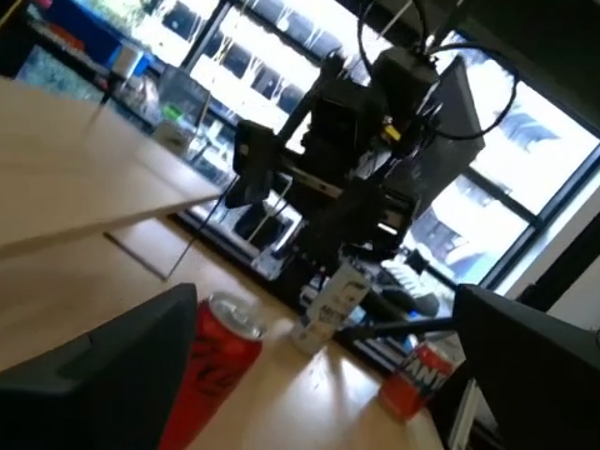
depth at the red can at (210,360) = 283 mm
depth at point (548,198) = 3590 mm
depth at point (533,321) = 79 mm
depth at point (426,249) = 3758 mm
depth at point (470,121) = 1219 mm
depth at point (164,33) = 3281 mm
